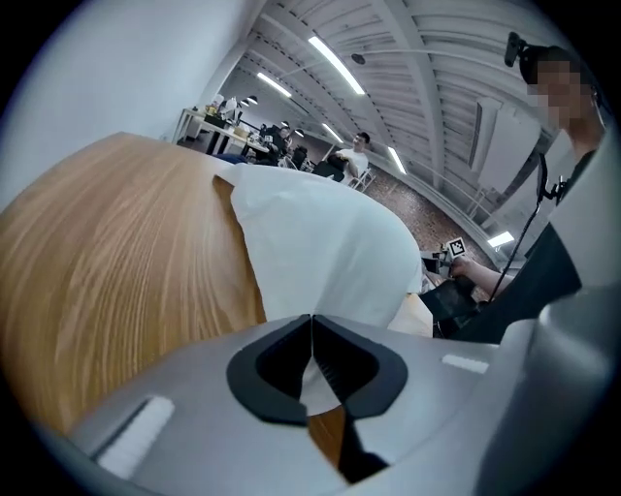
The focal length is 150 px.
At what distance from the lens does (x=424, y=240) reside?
12.887ft

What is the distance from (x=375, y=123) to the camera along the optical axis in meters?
3.022

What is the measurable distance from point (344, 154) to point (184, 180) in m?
2.058

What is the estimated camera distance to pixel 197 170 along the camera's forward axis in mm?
293

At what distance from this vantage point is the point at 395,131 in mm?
3038

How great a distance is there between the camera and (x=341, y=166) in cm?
175.4

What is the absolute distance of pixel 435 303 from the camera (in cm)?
116.3

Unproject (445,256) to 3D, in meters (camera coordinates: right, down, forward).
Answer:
(0.535, 0.041, 0.450)

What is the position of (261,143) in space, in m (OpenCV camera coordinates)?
(-0.615, -1.325, 1.627)

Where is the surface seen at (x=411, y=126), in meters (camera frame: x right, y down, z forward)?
(2.331, -2.717, 2.353)

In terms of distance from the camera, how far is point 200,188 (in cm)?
25.4

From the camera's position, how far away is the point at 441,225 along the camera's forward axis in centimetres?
361.0

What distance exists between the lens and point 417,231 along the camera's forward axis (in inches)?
160.92

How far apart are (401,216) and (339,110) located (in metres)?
4.133

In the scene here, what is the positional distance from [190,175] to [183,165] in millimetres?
62

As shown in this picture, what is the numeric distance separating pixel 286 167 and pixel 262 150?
0.384 meters
